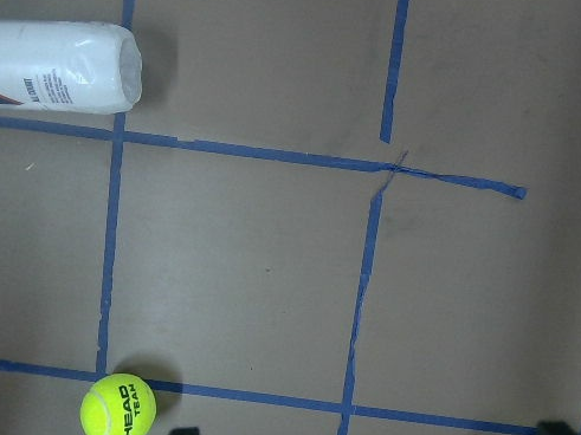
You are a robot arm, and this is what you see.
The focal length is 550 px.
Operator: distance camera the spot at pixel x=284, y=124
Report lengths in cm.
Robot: 50.6 centimetres, roughly.
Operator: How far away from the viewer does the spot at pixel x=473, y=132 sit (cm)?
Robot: Approximately 49.3 centimetres.
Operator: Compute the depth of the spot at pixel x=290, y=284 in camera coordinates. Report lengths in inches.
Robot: The depth is 20.6 inches.
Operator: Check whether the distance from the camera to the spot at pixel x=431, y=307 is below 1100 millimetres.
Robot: Yes.
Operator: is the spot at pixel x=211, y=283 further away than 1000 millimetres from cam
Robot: No.
